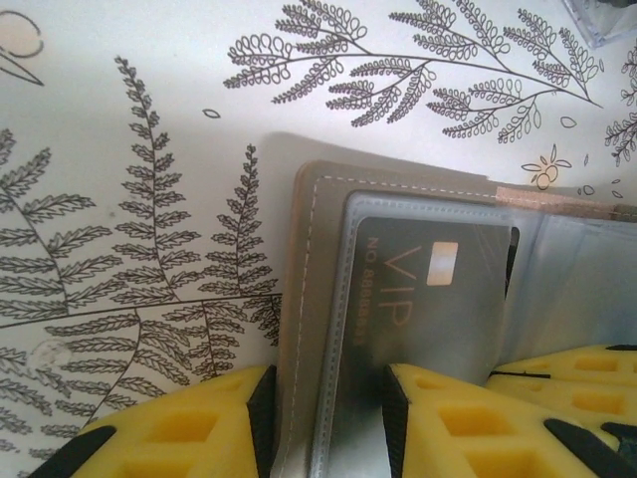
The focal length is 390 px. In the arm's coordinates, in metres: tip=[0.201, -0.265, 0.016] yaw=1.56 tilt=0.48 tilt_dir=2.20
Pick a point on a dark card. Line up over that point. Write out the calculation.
Dark card: pixel (423, 289)
Spot straight below the gripper: (329, 381)
Error right in the picture ≈ 0.023 m
Error up in the picture ≈ 0.022 m
Picture right, in the arm's axes = (cos(yaw), sin(yaw)) = (cos(1.56), sin(1.56)) = (0.011, 1.000)
Picture up, in the arm's axes = (-sin(yaw), cos(yaw)) = (-1.000, 0.011)
Move = error right × picture right + error up × picture up = 0.023 × (0.011, 1.000) + 0.022 × (-1.000, 0.011) = (-0.022, 0.023) m
Target = tip + move = (0.201, -0.265) + (-0.022, 0.023) = (0.179, -0.242) m
Distance to move = √((-0.022)² + 0.023²) = 0.032 m
Already lined up (within 0.02 m)? 0.032 ≥ 0.02, so no
